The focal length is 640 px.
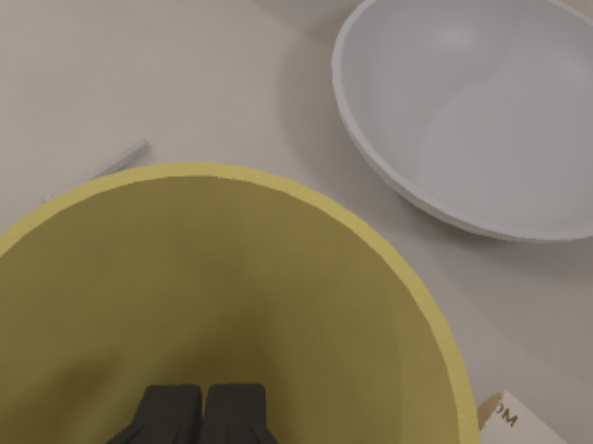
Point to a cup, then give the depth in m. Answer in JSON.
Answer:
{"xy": [203, 318], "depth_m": 0.156}

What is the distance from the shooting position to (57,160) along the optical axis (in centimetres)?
23.0

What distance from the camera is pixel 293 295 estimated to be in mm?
137

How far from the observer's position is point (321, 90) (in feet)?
0.877

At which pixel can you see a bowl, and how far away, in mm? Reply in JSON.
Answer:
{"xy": [501, 108], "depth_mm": 272}

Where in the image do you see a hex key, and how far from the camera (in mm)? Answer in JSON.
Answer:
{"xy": [108, 165], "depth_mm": 228}

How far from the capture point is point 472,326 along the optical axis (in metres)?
0.225

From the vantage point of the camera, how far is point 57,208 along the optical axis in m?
0.106

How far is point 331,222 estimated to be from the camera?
11.5cm
